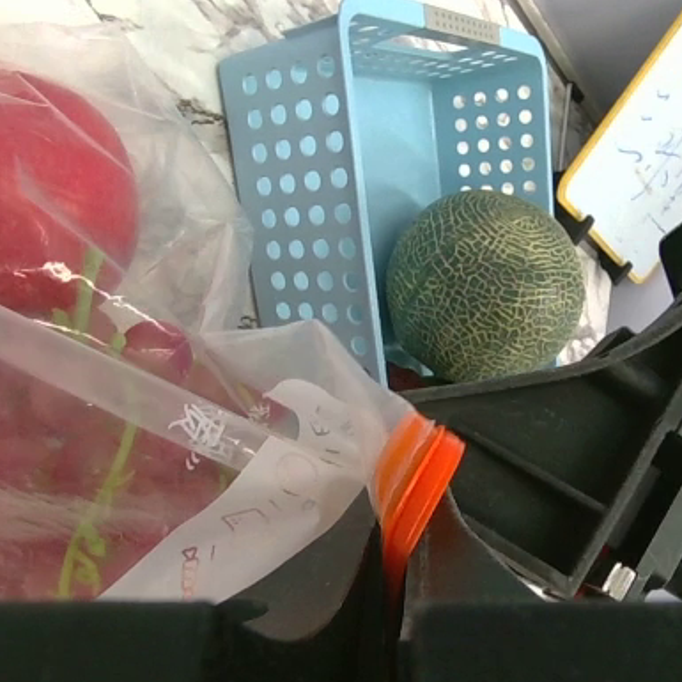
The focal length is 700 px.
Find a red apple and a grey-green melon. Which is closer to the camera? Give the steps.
Red apple: at (0, 178), depth ≈ 23.4 cm
Grey-green melon: at (486, 293), depth ≈ 37.8 cm
Comparison: 23.4 < 37.8
Closer to the camera: red apple
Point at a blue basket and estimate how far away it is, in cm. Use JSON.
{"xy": [394, 103], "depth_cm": 43.8}
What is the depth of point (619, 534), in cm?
18.9
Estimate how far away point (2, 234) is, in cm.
23.6
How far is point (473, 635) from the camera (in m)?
0.032
